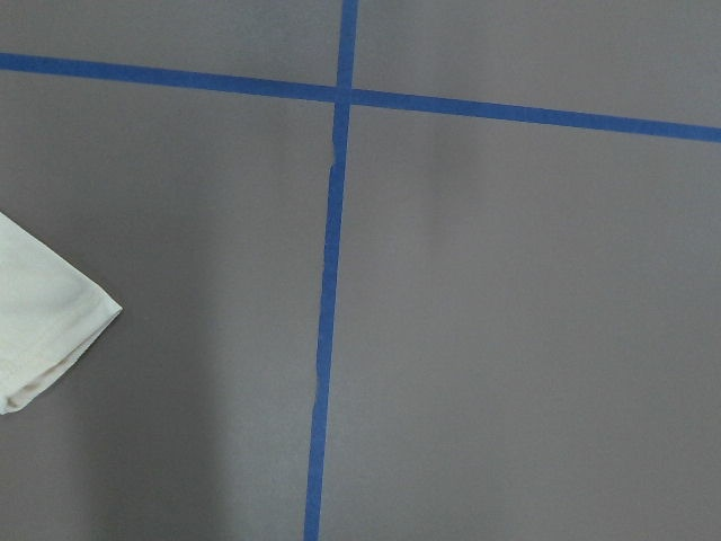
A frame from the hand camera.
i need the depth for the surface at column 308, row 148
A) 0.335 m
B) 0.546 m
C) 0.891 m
A) 0.335 m
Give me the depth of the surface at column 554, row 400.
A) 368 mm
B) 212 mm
A) 368 mm
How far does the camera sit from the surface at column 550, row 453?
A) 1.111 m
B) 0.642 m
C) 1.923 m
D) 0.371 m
D) 0.371 m
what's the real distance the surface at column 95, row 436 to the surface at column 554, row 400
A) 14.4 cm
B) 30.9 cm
B) 30.9 cm
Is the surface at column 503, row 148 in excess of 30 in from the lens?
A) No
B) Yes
A) No
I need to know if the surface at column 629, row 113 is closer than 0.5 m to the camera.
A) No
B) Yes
B) Yes
